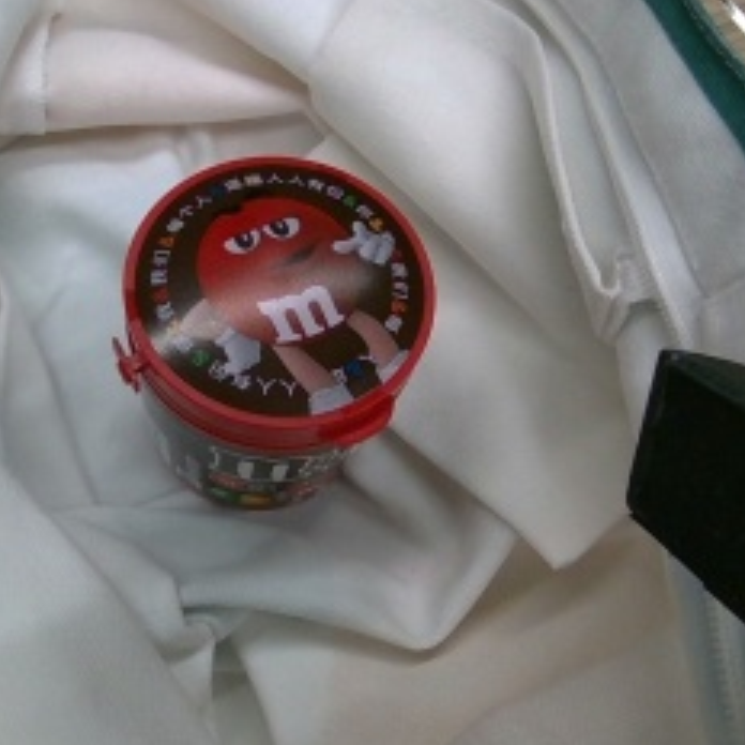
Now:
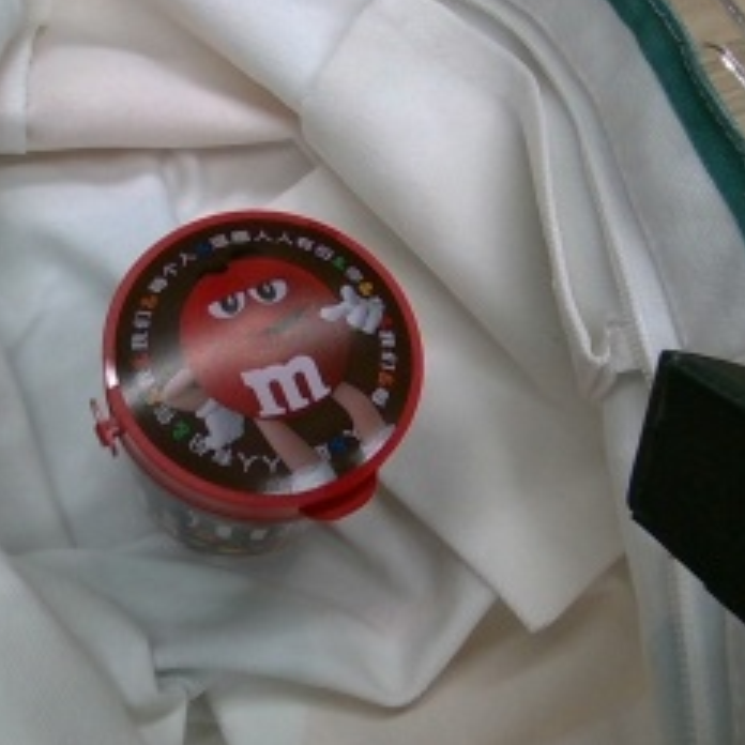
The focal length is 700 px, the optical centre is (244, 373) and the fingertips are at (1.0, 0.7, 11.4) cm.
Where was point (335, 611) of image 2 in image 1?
[358, 561]
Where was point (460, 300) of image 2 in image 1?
[471, 255]
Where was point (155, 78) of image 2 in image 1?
[167, 57]
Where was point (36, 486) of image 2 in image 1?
[63, 449]
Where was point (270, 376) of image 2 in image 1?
[286, 305]
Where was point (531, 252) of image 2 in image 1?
[540, 203]
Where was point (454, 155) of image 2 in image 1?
[460, 114]
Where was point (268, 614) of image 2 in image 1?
[292, 560]
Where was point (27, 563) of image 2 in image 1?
[59, 516]
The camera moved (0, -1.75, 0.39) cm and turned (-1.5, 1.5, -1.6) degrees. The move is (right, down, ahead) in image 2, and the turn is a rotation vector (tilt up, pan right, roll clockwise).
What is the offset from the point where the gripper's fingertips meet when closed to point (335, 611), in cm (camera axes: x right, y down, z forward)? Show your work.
Same point in image 1: (358, 561)
Lens distortion: small
With the camera's turn undone = (358, 561) rotated by (1.5, -1.5, 1.6) degrees = (334, 544)
Disparity in y = 544 - 611 = -67 px
Pixels from centre = 544 - 373 = 171 px
Depth = (focal length * move down - pixels from centre * move ahead) / disparity = (700 * (-1.75) - 171 * 0.39) / (-67) = (-1225 - 66.69) / (-67) = -1291.69 / (-67) = 19.3 cm
Right of the camera = (x - centre x) * depth / focal length = (335 - 244) * 19.3 / 700 = 2.5 cm
Down from the camera = (y - centre y) * depth / focal length = (611 - 373) * 19.3 / 700 = 6.6 cm
From the fingertips = (right, down, depth) - fingertips = (2.5, 6.6, 19.3) - (1.0, 0.7, 11.4) = (1.5, 5.9, 7.9) cm
Is that point where the fingertips would close? no
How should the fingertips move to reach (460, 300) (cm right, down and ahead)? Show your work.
Same point in image 1: (471, 255)
Lens distortion: small
With the camera's turn undone = (471, 255) rotated by (1.5, -1.5, 1.6) degrees = (455, 243)
Disparity in y = 243 - 300 = -57 px
Pixels from centre = 243 - 373 = -130 px
Depth = (focal length * move down - pixels from centre * move ahead) / disparity = (700 * (-1.75) - (-130) * 0.39) / (-57) = (-1225 - (-50.7)) / (-57) = -1174.3 / (-57) = 20.6 cm
Right of the camera = (x - centre x) * depth / focal length = (460 - 244) * 20.6 / 700 = 6.4 cm
Down from the camera = (y - centre y) * depth / focal length = (300 - 373) * 20.6 / 700 = -2.1 cm
From the fingertips = (right, down, depth) - fingertips = (6.4, -2.1, 20.6) - (1.0, 0.7, 11.4) = (5.4, -2.8, 9.2) cm
Is that point where the fingertips would close? no
